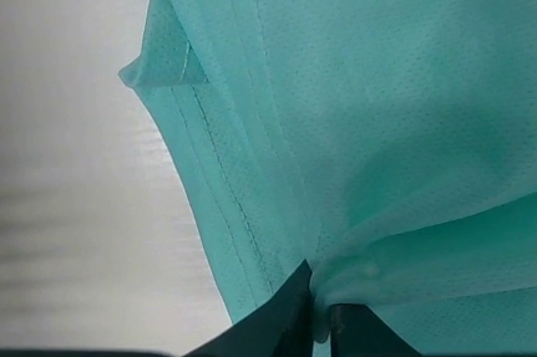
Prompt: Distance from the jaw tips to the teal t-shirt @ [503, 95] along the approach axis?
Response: Roughly 1.4 centimetres.

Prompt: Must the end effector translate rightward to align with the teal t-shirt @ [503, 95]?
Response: Yes.

